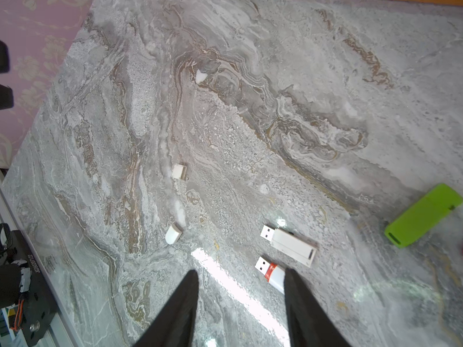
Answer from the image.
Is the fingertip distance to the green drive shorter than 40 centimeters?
yes
